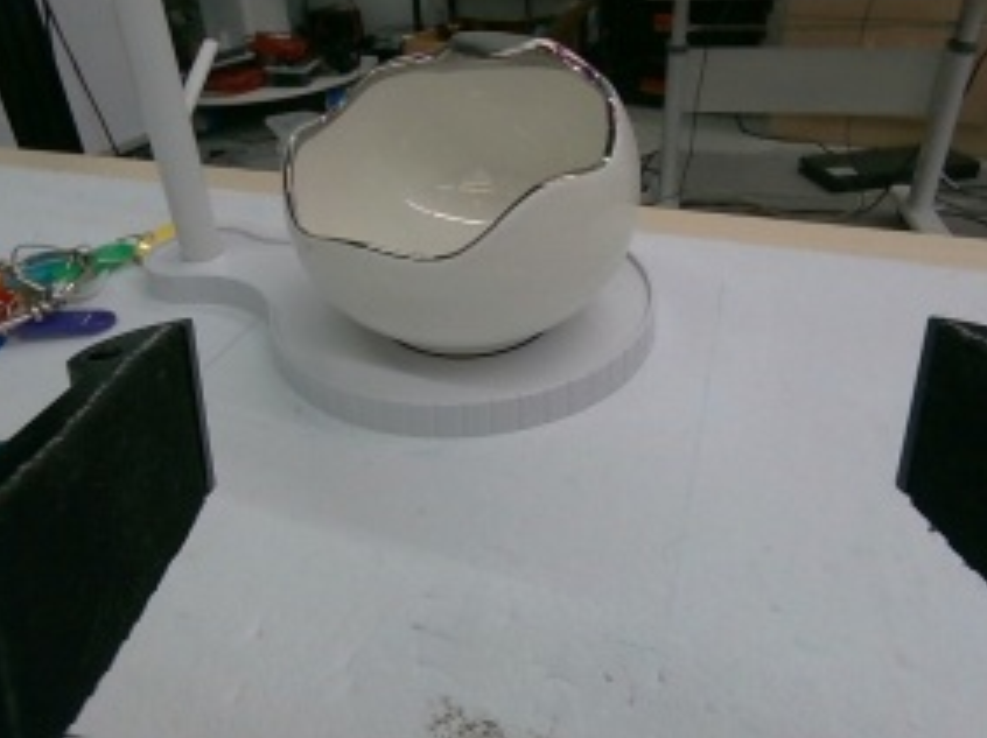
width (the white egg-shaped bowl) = 12 cm
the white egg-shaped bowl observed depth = 32 cm
